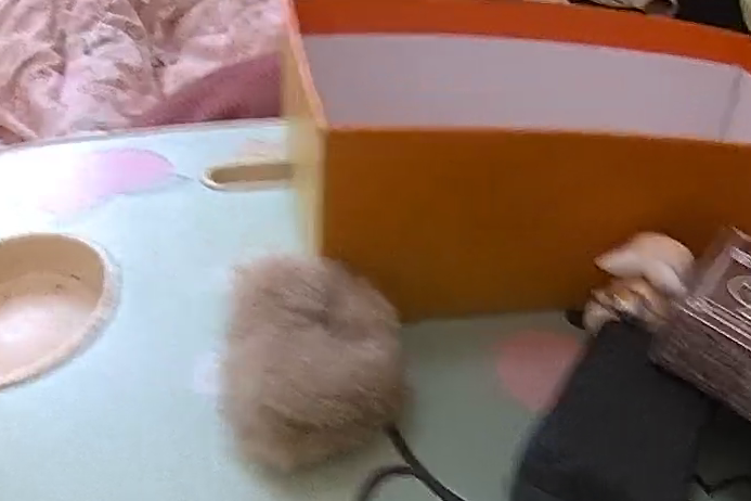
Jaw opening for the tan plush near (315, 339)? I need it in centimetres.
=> Close to 4.3 cm.
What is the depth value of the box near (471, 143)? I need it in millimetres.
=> Its depth is about 159 mm.
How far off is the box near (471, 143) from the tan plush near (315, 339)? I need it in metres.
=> Somewhere around 0.061 m.
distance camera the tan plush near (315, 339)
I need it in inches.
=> Roughly 6.1 in from the viewpoint.
